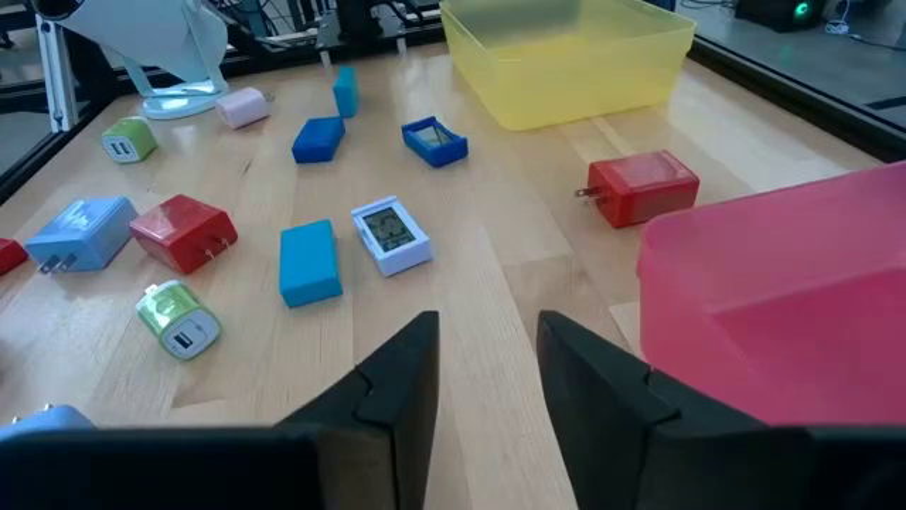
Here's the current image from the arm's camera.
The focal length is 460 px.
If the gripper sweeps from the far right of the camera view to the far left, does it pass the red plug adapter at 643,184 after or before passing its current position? Before.
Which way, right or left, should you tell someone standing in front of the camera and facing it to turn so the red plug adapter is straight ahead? Left.
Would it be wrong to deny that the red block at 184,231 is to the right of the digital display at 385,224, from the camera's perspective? No.
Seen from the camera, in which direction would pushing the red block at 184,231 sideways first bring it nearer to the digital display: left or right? Right.
